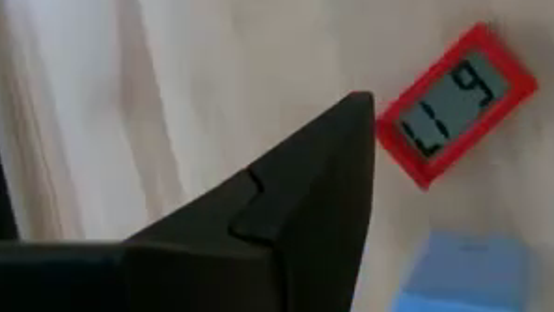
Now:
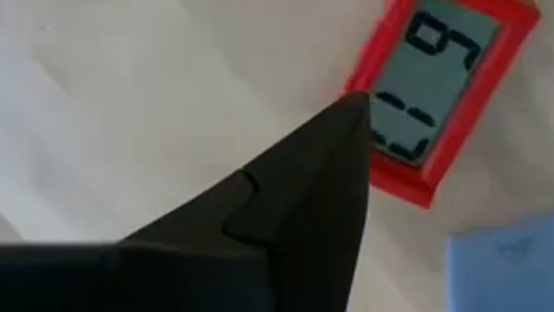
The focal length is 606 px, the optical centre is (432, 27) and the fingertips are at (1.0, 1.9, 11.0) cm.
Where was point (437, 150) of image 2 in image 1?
[443, 154]
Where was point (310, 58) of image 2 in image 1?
[388, 69]
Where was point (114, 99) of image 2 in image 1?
[261, 54]
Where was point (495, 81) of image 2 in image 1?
[495, 121]
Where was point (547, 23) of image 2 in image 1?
[541, 97]
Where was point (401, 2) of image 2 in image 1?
[456, 52]
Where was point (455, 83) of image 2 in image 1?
[470, 113]
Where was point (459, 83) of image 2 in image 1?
[473, 114]
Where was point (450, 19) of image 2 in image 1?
[481, 72]
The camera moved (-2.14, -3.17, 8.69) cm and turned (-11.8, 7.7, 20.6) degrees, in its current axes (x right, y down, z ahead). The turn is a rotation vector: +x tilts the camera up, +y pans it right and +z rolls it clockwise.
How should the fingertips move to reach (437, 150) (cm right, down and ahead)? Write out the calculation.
Same point in image 1: (443, 154)
Lens distortion: small
Corrected for the turn = (443, 154) rotated by (11.8, -7.7, -20.6) degrees = (385, 33)
Shift in y = 33 − 150 = -117 px
Pixels from centre = 33 − 27 = 6 px
Depth = (focal length × move down − pixels from centre × move ahead) ÷ shift = (606 × (-3.17) − 6 × 8.69) ÷ (-117) = (-1921.02 − 52.14) ÷ (-117) = -1973.16 ÷ (-117) = 16.9 cm
Right of the camera = (x − centre x) × depth ÷ focal length = (437 − 432) × 16.9 ÷ 606 = 0.1 cm
Down from the camera = (y − centre y) × depth ÷ focal length = (150 − 27) × 16.9 ÷ 606 = 3.4 cm
Offset = (right, down, depth) − fingertips = (0.1, 3.4, 16.9) − (1.0, 1.9, 11.0) = (-0.9, 1.5, 5.9) cm
If I closed now, would that point be between the fingertips? no
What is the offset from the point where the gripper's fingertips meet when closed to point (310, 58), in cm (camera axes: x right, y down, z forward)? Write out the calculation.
Same point in image 1: (388, 69)
Lens distortion: small
Corrected for the turn = (388, 69) rotated by (11.8, -7.7, -20.6) degrees = (302, -26)
Shift in y = -26 − 58 = -84 px
Pixels from centre = -26 − 27 = -53 px
Depth = (focal length × move down − pixels from centre × move ahead) ÷ shift = (606 × (-3.17) − (-53) × 8.69) ÷ (-84) = (-1921.02 − (-460.57)) ÷ (-84) = -1460.45 ÷ (-84) = 17.4 cm
Right of the camera = (x − centre x) × depth ÷ focal length = (310 − 432) × 17.4 ÷ 606 = -3.5 cm
Down from the camera = (y − centre y) × depth ÷ focal length = (58 − 27) × 17.4 ÷ 606 = 0.9 cm
Offset = (right, down, depth) − fingertips = (-3.5, 0.9, 17.4) − (1.0, 1.9, 11.0) = (-4.5, -1.0, 6.4) cm
If I closed now, would that point be between the fingertips? no
